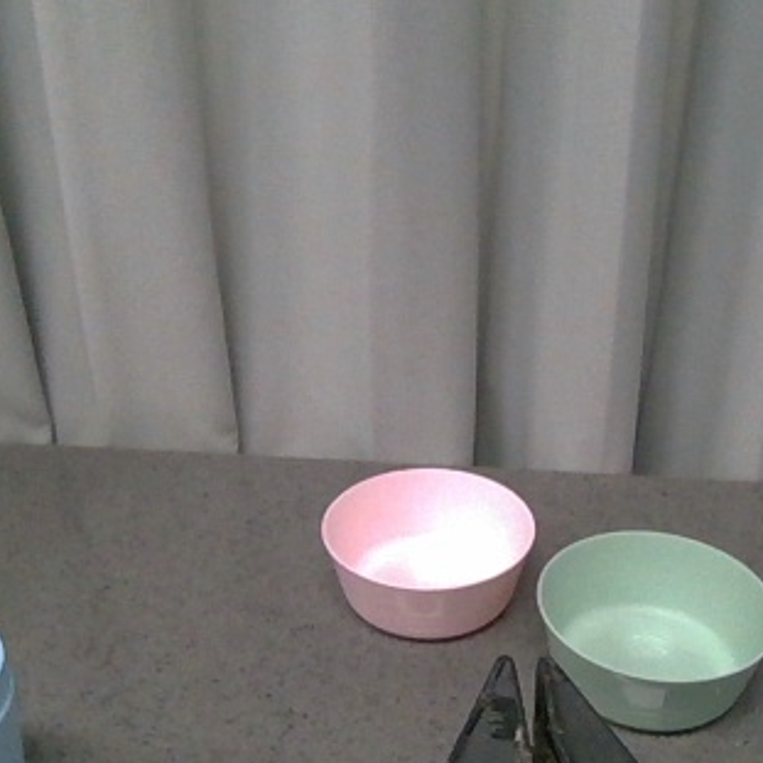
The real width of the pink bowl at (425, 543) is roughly 11 centimetres.
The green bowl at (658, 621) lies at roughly 54 centimetres from the camera.
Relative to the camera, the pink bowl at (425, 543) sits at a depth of 60 centimetres.
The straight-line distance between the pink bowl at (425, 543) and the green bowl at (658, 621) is 15 centimetres.
